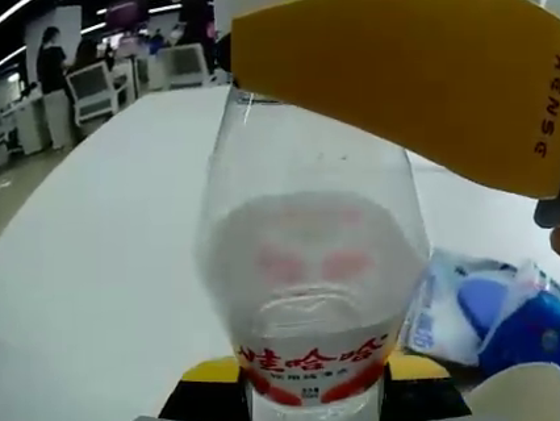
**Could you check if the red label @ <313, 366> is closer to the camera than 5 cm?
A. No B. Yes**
A

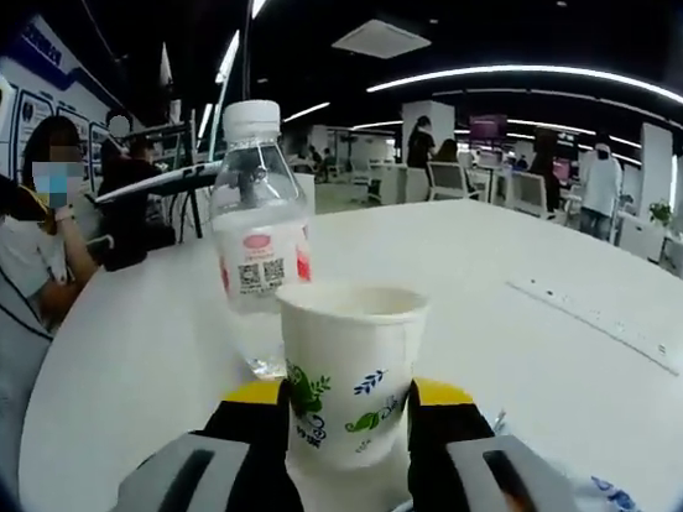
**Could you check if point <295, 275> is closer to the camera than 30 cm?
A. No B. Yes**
B

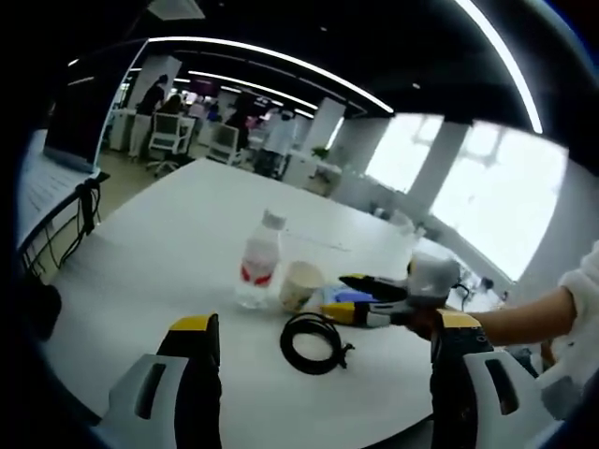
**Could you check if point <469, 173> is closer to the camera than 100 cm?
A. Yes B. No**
B

